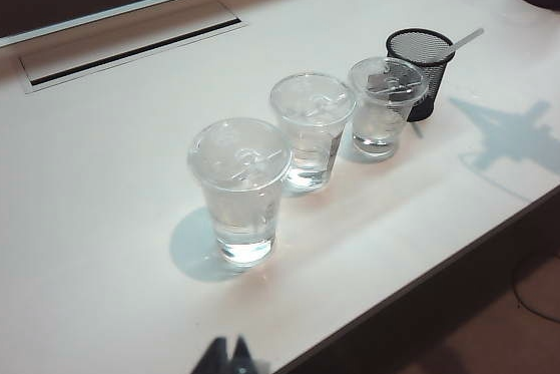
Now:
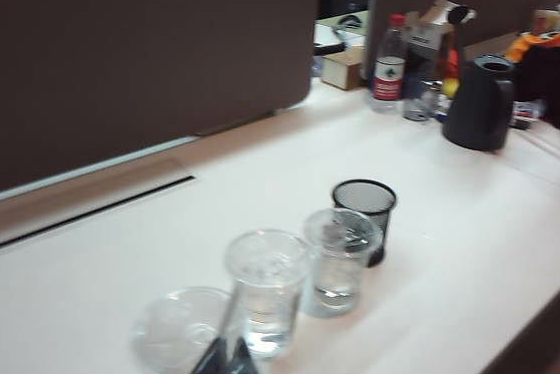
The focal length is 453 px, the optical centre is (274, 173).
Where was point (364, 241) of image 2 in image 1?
[408, 90]
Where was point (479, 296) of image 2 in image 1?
[516, 155]
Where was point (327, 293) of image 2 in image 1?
[365, 141]
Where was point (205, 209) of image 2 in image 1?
[252, 54]
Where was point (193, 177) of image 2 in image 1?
[241, 21]
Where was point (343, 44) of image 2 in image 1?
out of view
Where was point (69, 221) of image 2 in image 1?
[121, 56]
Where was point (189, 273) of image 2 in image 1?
[235, 113]
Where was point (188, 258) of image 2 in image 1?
[234, 99]
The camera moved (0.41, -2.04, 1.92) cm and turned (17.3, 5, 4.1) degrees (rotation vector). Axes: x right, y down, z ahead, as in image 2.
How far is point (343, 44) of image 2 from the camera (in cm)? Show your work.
Match in image 1: out of view, so can't triangulate
Depth ≈ 144.5 cm
